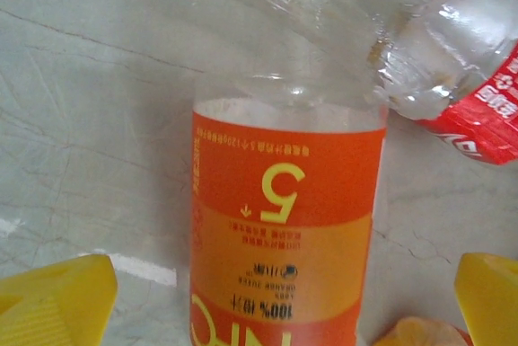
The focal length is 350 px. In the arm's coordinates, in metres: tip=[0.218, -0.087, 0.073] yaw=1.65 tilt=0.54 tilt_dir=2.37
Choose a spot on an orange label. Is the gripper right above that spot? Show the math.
Orange label: at (287, 229)
Going straight down, the gripper lands at: (285, 273)
Offset right in the image: about -0.002 m
Offset up in the image: about 0.014 m
Image right, in the arm's axes = (cos(yaw), sin(yaw)) = (cos(1.65), sin(1.65)) = (-0.079, 0.997)
Image up, in the arm's axes = (-sin(yaw), cos(yaw)) = (-0.997, -0.079)
Move = offset right * image right + offset up * image up = -0.002 * (-0.079, 0.997) + 0.014 * (-0.997, -0.079) = (-0.014, -0.003) m
New position = tip + move = (0.218, -0.087) + (-0.014, -0.003) = (0.204, -0.090) m
Length of the move = sqrt((-0.014)^2 + (-0.003)^2) = 0.014 m
Lined up (within 0.02 m)? 0.014 < 0.02, so yes
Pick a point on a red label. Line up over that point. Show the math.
Red label: at (494, 94)
Going straight down, the gripper lands at: (285, 273)
Offset right in the image: about 0.073 m
Offset up in the image: about 0.046 m
Image right, in the arm's axes = (cos(yaw), sin(yaw)) = (cos(1.65), sin(1.65)) = (-0.079, 0.997)
Image up, in the arm's axes = (-sin(yaw), cos(yaw)) = (-0.997, -0.079)
Move = offset right * image right + offset up * image up = 0.073 * (-0.079, 0.997) + 0.046 * (-0.997, -0.079) = (-0.052, 0.069) m
New position = tip + move = (0.218, -0.087) + (-0.052, 0.069) = (0.166, -0.018) m
Length of the move = sqrt((-0.052)^2 + 0.069^2) = 0.086 m
Already lined up (within 0.02 m)? 0.086 >= 0.02, so no
